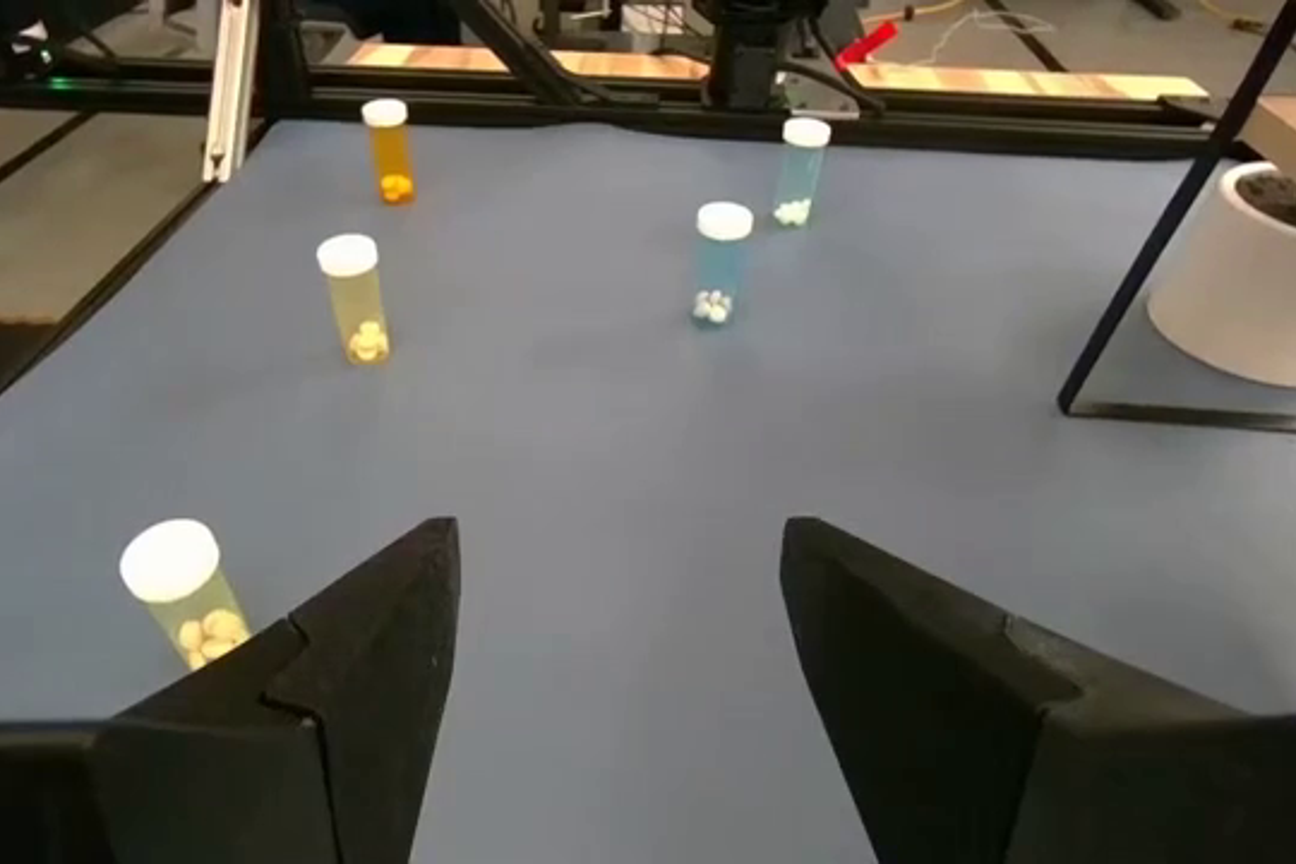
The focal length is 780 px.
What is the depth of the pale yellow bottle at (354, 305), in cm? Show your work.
Real size ≈ 6.3 cm
Edge pixels: (344, 237), (363, 362)
Size in pixels = √((363 − 344)² + (362 − 237)²) = 126 px
Depth = focal length × real size ÷ size in pixels = 780 × 6.3 ÷ 126 = 39.0 cm
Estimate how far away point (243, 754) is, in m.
0.046
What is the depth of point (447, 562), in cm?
9.4
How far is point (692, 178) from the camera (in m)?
0.544
